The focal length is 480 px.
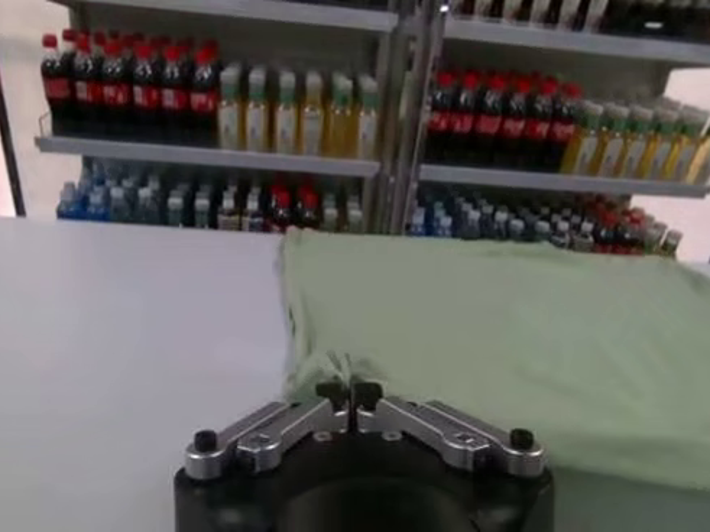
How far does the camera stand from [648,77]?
1666 millimetres

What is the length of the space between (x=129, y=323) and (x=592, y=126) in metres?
1.344

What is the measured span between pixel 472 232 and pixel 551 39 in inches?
20.77

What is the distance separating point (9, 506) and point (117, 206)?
114.5cm

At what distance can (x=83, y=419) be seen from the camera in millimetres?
305

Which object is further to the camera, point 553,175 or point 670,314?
point 553,175

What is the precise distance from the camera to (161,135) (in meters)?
1.216

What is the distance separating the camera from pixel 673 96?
172.1 cm

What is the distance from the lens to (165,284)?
0.469m

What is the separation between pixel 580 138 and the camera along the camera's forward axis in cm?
136.8

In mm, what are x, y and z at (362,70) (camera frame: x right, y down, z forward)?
(20, -611, 1504)

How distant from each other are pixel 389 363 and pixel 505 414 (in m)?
0.097

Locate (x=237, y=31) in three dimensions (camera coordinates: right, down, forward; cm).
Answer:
(-35.0, -70.0, 140.6)

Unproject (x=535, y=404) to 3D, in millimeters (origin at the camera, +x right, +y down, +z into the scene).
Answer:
(142, 109, 385)

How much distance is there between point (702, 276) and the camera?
0.649m

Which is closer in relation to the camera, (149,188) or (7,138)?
(7,138)

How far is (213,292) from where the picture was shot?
1.534 ft

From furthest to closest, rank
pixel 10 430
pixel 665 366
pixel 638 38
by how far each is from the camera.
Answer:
1. pixel 638 38
2. pixel 665 366
3. pixel 10 430

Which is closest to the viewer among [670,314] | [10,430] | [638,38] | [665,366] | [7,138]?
[10,430]

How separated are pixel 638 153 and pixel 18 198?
1670 millimetres

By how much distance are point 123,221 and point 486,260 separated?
105.4cm

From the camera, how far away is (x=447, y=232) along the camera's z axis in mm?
1422

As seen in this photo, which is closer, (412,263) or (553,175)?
(412,263)
